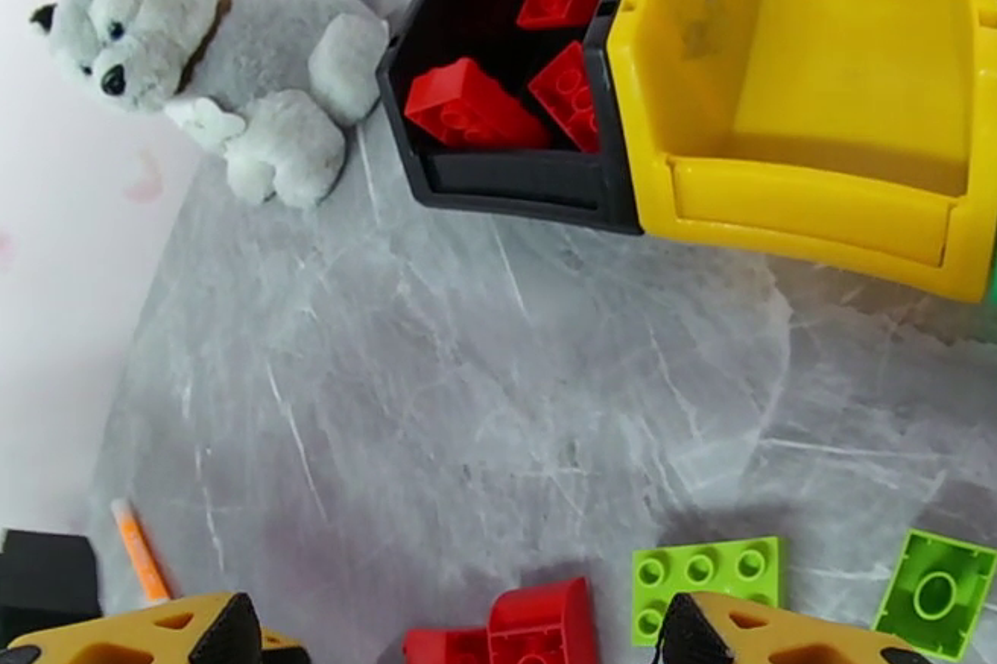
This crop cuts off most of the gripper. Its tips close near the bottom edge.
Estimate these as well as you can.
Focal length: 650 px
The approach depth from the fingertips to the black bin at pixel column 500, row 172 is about 0.190 m.
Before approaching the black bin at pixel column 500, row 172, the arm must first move 0.016 m to the right and 0.018 m up.
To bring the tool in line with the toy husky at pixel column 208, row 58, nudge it left.
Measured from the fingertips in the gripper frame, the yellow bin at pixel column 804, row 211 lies 0.098 m to the right, 0.035 m up and 0.100 m forward.
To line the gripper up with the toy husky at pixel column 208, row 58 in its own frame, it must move 0.062 m up.
